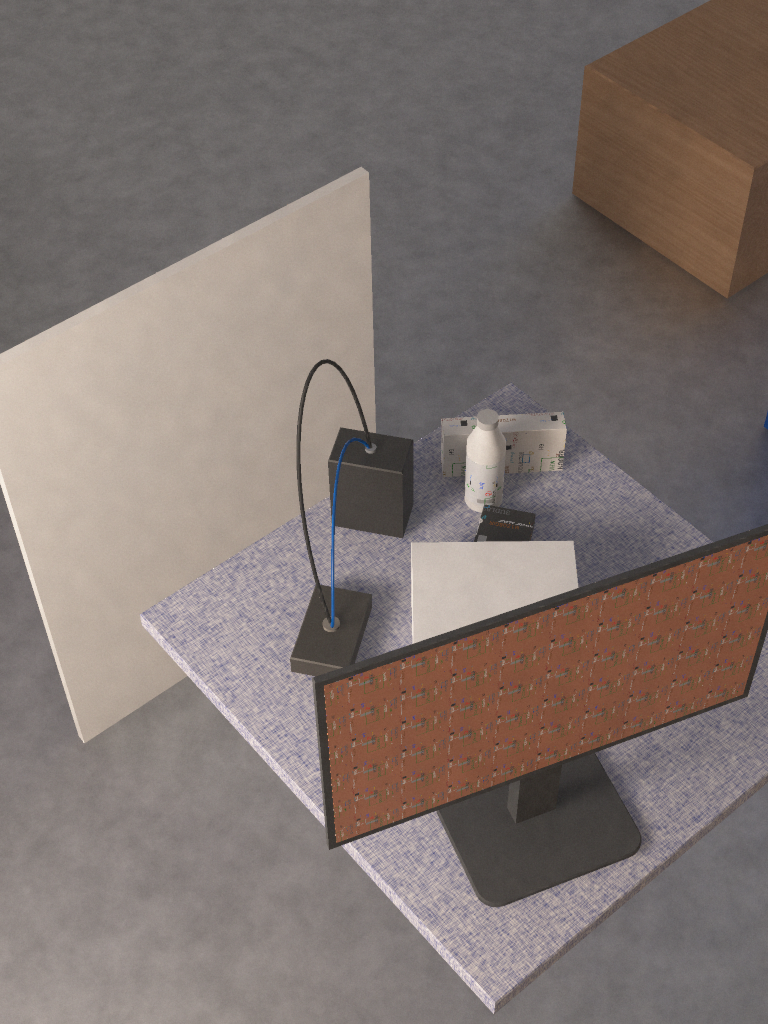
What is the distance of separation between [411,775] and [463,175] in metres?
2.593

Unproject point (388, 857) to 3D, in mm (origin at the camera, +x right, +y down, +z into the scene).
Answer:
(6, 424, 1876)

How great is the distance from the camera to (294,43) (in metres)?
4.398

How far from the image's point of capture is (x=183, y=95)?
166.92 inches

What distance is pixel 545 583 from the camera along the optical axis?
2041 mm

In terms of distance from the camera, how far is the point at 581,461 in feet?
7.529

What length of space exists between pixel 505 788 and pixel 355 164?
2463 mm

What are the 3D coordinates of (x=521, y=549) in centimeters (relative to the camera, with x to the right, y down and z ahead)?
(18.7, 5.1, 207.9)

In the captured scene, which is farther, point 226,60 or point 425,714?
point 226,60

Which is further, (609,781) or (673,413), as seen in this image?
(673,413)

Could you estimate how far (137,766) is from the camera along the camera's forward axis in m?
2.854

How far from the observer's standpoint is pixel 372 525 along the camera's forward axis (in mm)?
2195

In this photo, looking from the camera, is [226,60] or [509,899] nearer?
[509,899]

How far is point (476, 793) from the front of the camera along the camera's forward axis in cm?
177.3

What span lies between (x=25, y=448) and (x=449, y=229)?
5.918 ft

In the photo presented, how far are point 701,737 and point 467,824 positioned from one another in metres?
0.334

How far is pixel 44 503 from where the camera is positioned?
2.409 meters
